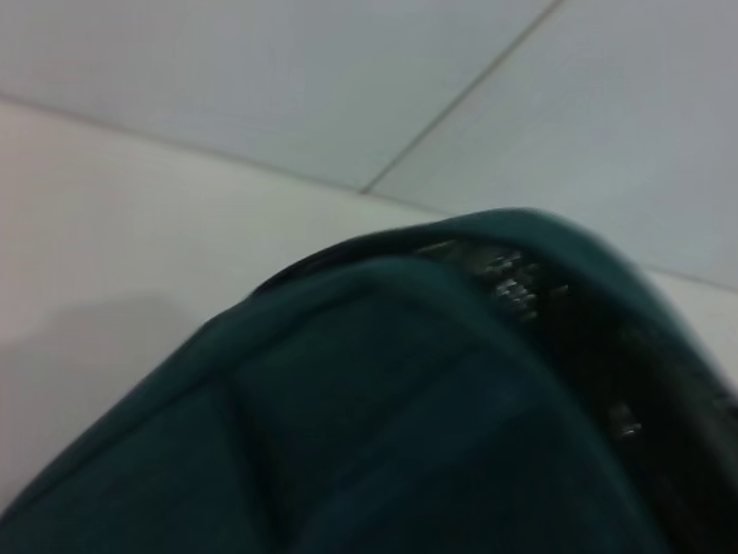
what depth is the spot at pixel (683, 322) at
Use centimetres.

71.2 centimeters.

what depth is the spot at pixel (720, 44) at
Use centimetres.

46.7 centimeters.

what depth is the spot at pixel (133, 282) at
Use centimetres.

37.6 centimeters.

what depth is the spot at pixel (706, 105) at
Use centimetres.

51.6 centimeters.

